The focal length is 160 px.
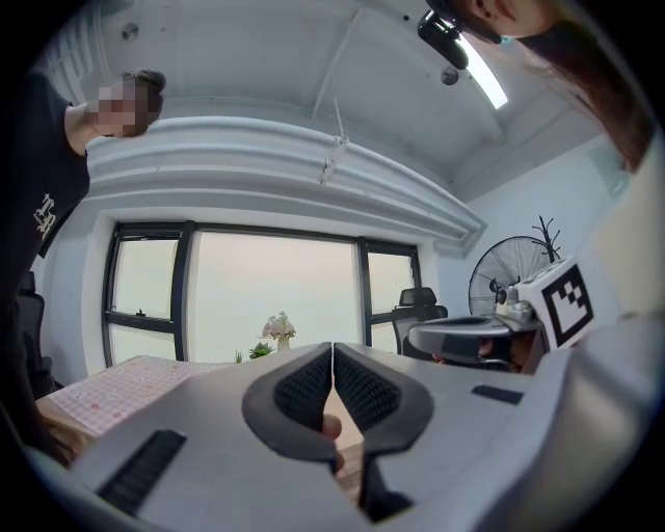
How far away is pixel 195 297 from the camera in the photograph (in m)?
1.079

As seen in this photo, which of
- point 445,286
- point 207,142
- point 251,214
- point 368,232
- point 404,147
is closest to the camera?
point 207,142

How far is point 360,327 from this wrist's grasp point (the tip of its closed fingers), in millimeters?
1580

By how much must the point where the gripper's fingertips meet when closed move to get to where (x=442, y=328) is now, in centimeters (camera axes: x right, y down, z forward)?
(10.4, 1.1, 2.4)

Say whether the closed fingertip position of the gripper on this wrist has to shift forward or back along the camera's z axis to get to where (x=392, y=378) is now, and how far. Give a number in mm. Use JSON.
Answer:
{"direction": "back", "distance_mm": 52}

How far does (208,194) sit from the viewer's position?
0.964 metres

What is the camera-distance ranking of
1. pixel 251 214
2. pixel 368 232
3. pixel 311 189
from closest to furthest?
pixel 251 214
pixel 311 189
pixel 368 232

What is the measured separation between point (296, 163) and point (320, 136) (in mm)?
245

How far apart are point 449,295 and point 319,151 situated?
2.251 meters

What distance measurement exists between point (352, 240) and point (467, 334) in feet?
5.425

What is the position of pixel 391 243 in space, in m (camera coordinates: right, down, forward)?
(0.748, -0.279, 1.902)

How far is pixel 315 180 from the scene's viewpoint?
110.9cm

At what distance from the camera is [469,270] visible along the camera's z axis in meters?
2.130

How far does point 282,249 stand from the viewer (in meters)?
1.462

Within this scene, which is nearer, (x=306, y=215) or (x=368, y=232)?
(x=306, y=215)

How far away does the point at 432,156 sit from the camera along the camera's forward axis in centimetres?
213.5

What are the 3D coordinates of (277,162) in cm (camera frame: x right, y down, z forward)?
(-35.8, -68.4, 90.0)

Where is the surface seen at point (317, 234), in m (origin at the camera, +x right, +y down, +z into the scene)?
(-0.149, -0.320, 1.571)

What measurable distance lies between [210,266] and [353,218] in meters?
1.375

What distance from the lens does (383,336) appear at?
5.362ft

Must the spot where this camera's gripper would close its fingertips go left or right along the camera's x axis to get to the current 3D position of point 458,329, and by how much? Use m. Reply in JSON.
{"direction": "right", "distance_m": 0.116}

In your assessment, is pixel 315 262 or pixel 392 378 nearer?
pixel 392 378

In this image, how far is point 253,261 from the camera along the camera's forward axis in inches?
52.61

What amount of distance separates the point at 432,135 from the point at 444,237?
1.605 metres

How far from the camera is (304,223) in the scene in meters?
1.373

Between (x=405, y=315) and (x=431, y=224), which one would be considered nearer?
(x=405, y=315)

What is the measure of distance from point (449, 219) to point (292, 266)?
6.934 feet
